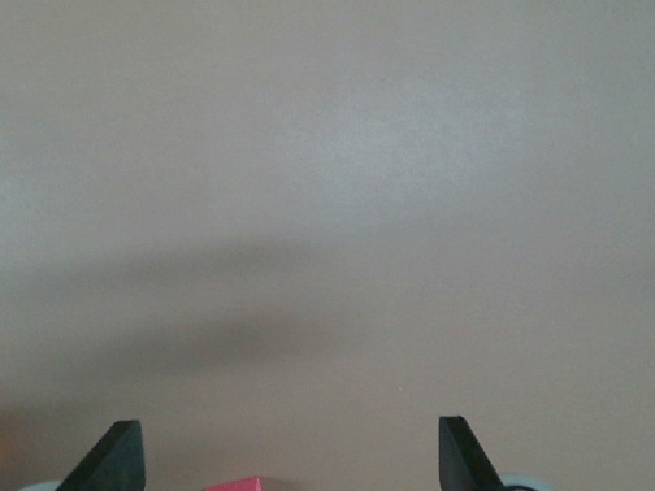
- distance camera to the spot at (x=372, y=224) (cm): 53.4
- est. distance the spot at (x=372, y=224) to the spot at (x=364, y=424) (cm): 22.1
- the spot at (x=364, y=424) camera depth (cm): 55.6
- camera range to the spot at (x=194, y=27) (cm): 50.9
